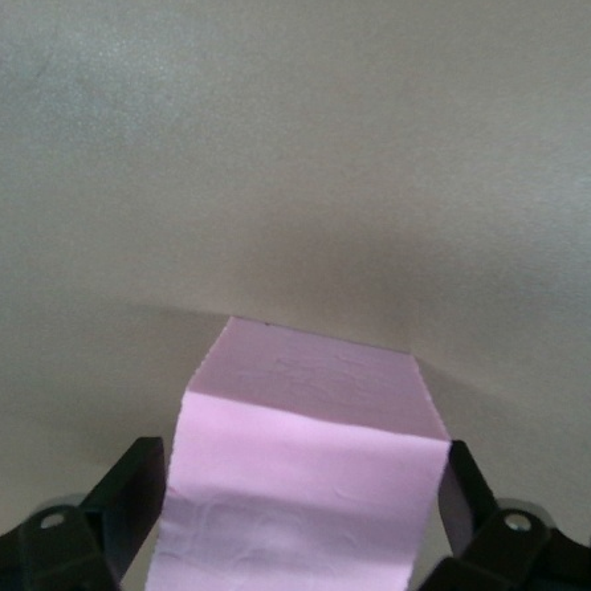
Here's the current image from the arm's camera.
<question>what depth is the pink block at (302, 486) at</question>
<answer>About 117 mm from the camera.</answer>
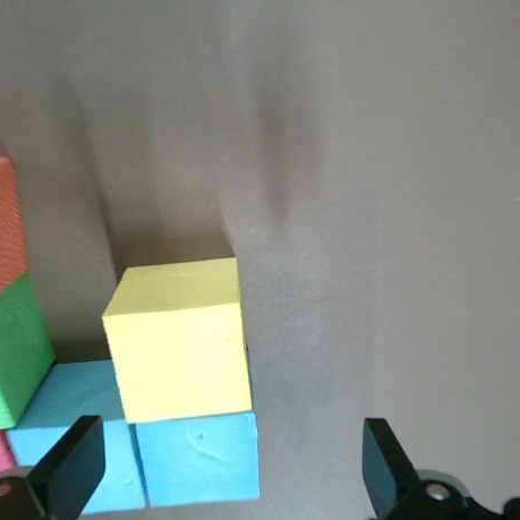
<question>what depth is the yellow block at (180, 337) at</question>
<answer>About 185 mm from the camera.</answer>
